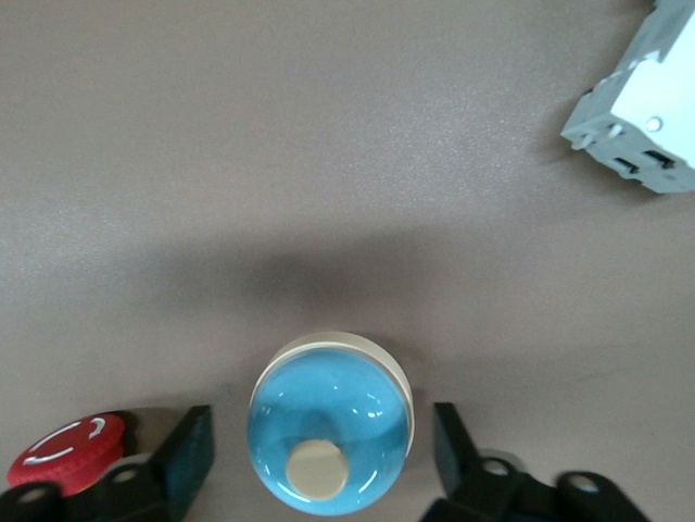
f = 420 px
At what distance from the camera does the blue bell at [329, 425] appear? 0.132 m
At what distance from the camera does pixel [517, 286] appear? 0.157 m
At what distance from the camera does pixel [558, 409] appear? 0.161 m
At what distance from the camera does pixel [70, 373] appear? 0.175 m
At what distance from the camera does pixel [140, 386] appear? 0.174 m
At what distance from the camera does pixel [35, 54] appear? 0.160 m
